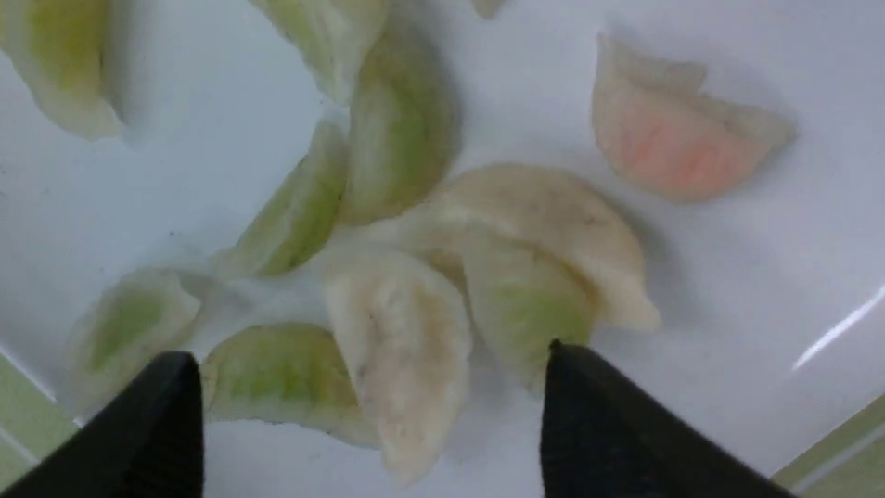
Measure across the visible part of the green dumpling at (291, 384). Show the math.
True size ≈ 2.7 cm
Opposite edges: (285, 422), (302, 322)
Apparent size = √((302 − 285)² + (422 − 322)²) = 101 px
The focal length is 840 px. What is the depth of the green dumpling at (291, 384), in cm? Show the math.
Distance from the camera = focal length × true size ÷ apparent size = 840 × 2.7 ÷ 101 = 22.5 cm
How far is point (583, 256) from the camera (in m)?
0.193
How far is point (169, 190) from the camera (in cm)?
23.1
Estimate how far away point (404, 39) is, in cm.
19.8
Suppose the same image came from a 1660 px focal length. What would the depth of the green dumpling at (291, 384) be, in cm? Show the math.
Distance from the camera = focal length × true size ÷ apparent size = 1660 × 2.7 ÷ 101 = 44.4 cm
